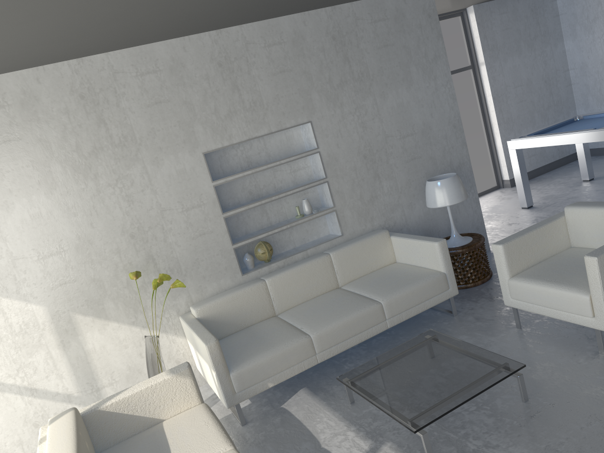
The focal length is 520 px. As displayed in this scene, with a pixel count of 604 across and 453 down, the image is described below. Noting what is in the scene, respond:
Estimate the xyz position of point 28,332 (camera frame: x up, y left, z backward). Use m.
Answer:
(-0.70, 1.81, -3.47)

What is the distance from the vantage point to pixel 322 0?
12.9ft

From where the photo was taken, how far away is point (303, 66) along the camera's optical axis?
4161mm

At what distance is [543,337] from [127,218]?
287cm

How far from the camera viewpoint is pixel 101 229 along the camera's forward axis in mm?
3617

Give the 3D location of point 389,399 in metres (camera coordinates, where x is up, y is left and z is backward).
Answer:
(-0.91, -0.46, -2.74)

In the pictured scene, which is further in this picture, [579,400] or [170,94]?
[170,94]

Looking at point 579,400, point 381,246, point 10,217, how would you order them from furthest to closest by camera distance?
1. point 381,246
2. point 10,217
3. point 579,400

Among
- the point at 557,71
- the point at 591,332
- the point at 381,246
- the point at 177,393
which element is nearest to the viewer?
the point at 177,393

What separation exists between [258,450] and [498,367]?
1.40 meters

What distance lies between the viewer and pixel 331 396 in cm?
331

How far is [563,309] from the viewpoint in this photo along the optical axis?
3029mm

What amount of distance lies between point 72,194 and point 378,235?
91.4 inches

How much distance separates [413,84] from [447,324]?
2.11m

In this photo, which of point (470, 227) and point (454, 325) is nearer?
point (454, 325)

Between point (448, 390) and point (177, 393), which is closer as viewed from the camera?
point (448, 390)

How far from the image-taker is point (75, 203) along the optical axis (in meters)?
3.54

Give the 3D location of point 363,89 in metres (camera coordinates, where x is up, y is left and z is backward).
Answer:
(1.15, -0.52, -4.40)

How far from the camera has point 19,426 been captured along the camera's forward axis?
3482 millimetres

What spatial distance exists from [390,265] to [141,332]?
2.01 meters

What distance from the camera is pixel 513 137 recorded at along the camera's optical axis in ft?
23.9

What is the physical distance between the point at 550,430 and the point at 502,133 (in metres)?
5.49

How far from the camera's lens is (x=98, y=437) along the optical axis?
271 cm
